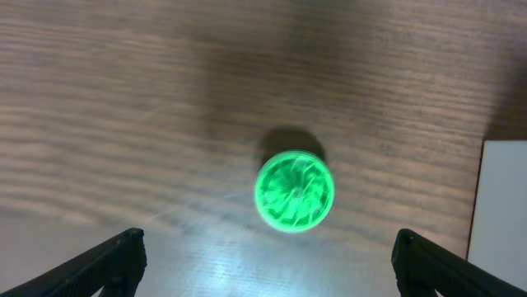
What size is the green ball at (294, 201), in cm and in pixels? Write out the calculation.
Real size ~ 5.3 cm
Edge pixels: (294, 151), (294, 233)
Size in pixels = 233 - 151 = 82 px
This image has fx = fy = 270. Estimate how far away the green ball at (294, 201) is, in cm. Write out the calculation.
Depth = focal length * real size / size in pixels = 270 * 5.3 / 82 = 17.5 cm
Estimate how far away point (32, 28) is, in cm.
19.1
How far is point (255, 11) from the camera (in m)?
0.192
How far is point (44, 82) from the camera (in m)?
0.192
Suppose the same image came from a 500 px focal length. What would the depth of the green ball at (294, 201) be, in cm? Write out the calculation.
Depth = focal length * real size / size in pixels = 500 * 5.3 / 82 = 32.3 cm
